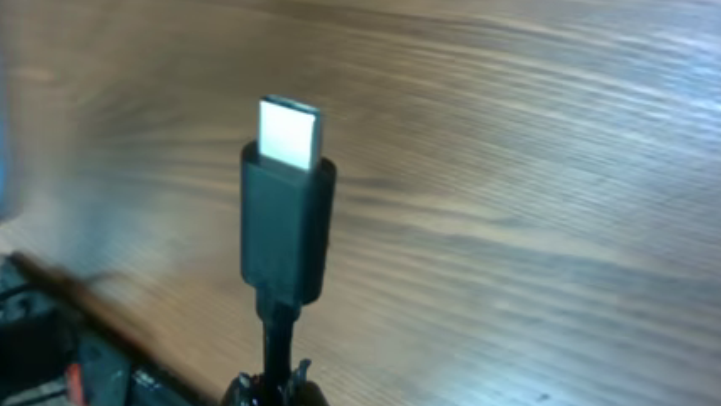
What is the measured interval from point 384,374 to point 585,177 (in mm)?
156

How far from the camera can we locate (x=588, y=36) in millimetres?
262

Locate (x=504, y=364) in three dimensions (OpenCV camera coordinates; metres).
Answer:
(0.072, 0.083, 0.290)

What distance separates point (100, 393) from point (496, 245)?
0.35 metres

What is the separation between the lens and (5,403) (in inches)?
16.73

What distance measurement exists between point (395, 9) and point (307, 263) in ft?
0.82

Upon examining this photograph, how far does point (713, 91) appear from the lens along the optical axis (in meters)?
0.24

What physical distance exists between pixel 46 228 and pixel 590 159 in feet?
1.61

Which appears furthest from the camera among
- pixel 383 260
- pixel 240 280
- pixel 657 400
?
pixel 240 280

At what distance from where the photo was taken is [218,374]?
399 mm

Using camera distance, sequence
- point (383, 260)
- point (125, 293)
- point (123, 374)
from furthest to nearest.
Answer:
point (125, 293)
point (123, 374)
point (383, 260)

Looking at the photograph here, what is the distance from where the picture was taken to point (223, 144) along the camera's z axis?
38.2 cm

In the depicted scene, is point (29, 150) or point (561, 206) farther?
point (29, 150)

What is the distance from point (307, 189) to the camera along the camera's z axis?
84 mm

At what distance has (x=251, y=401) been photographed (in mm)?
79

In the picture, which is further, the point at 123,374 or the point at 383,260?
the point at 123,374

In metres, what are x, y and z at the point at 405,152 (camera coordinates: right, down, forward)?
(0.024, -0.028, 0.311)

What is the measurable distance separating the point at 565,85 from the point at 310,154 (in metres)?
0.22

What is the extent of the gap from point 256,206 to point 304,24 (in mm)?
277

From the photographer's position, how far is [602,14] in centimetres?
25.8

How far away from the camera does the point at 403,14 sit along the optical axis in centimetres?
30.5

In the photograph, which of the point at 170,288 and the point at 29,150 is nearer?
the point at 170,288

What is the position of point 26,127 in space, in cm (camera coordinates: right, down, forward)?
(-34.5, -7.9, 52.4)
